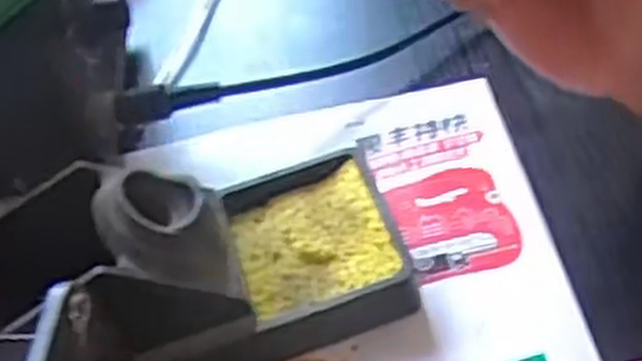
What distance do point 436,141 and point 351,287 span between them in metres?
0.097

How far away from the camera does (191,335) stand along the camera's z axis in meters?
0.331

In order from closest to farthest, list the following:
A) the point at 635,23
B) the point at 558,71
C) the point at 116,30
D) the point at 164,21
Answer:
the point at 635,23, the point at 558,71, the point at 116,30, the point at 164,21

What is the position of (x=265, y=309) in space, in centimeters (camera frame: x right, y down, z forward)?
(-2.1, 4.9, 35.1)

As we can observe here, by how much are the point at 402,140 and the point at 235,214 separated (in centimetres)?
8.7

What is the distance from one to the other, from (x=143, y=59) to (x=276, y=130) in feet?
0.352

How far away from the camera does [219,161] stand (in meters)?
0.443

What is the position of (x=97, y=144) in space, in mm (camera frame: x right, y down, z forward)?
(-98, -16, 410)

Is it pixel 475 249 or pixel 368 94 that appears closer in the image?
pixel 475 249

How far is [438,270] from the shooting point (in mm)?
374

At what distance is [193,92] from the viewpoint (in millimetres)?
397

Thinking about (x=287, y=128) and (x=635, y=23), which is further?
(x=287, y=128)

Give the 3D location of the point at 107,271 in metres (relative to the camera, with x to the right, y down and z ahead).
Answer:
(-0.068, 0.029, 0.298)

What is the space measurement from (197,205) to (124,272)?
0.033m

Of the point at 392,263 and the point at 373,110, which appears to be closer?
the point at 392,263

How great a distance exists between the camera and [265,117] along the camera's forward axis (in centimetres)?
43.0

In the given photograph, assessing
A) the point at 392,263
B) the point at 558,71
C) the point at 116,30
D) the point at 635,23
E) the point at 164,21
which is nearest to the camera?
the point at 635,23

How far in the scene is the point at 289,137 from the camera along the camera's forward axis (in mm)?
440

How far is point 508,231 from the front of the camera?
380 millimetres

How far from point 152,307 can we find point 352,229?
0.088 meters

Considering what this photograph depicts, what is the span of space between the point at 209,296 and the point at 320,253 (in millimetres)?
55

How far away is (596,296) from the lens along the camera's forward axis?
459 millimetres

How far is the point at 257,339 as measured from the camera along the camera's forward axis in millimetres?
338
